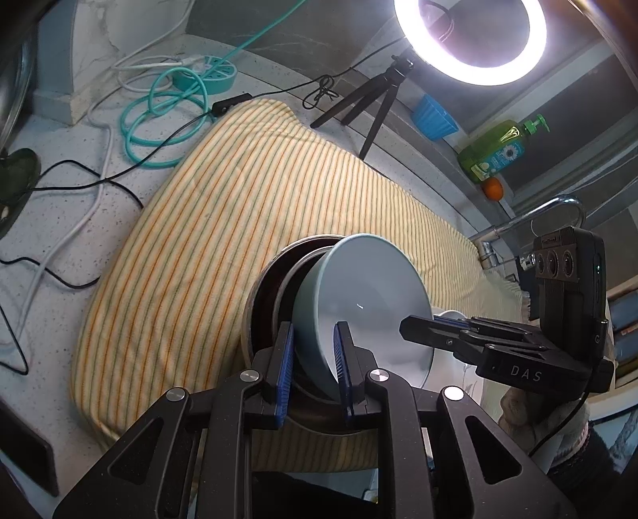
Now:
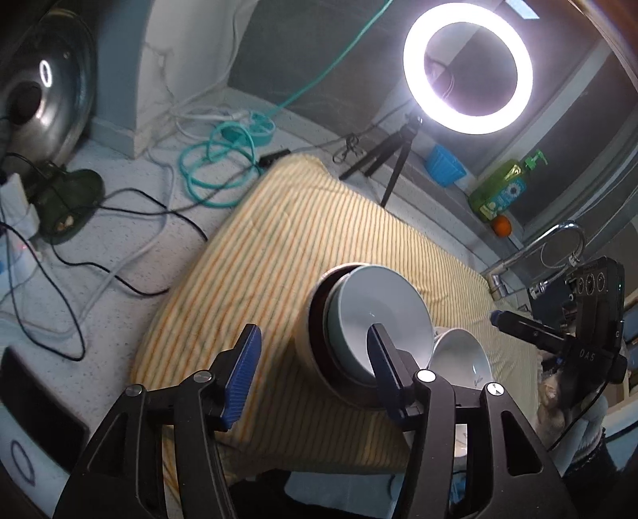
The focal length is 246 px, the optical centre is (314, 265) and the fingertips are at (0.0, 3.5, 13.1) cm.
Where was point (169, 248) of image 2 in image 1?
[101, 226]
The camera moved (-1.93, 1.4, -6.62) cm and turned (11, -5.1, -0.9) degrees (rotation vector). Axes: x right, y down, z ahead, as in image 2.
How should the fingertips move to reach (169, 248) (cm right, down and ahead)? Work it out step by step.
In image 1: (101, 226)
Lens distortion: too large to triangulate
Depth ≈ 26.5 cm
Right of the camera ≈ -18.0 cm
Down from the camera ≈ -2.0 cm
Offset = (right, down, depth) - fingertips = (-18.0, -2.0, 26.5) - (0.0, 3.5, 13.1) = (-18.0, -5.5, 13.4) cm
Would closing now pinch that exact spot? no
